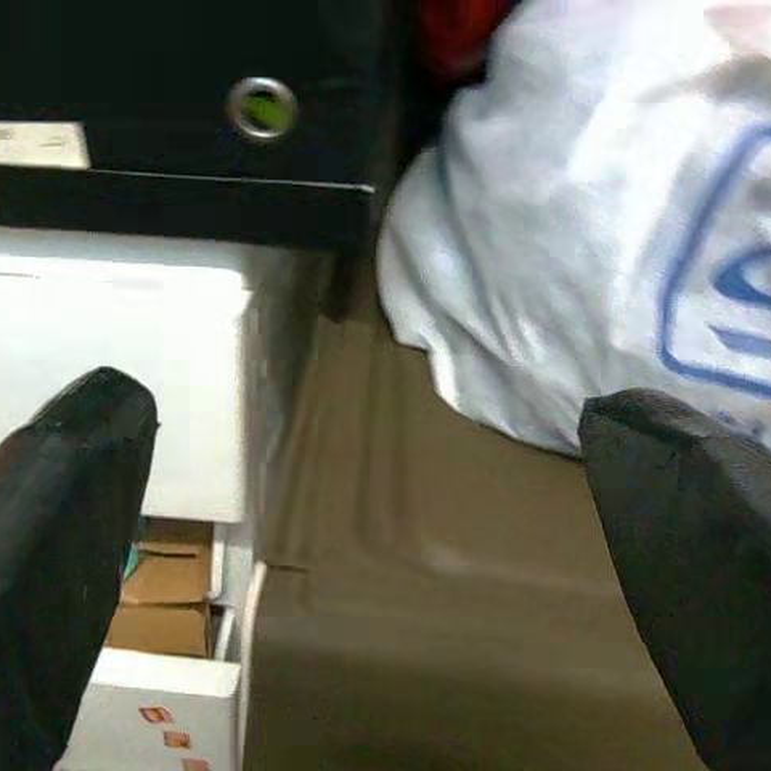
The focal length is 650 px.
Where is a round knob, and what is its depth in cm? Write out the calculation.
Pixel: (262, 103)
Edge pixels: (228, 110), (297, 110)
Size in the image = 297 - 228 = 69 px
True size ≈ 2.9 cm
Distance from the camera = focal length · true size / size in the image = 650 · 2.9 / 69 = 27.3 cm
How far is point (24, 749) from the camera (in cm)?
6.2
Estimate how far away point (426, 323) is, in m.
0.35
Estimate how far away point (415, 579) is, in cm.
22.6
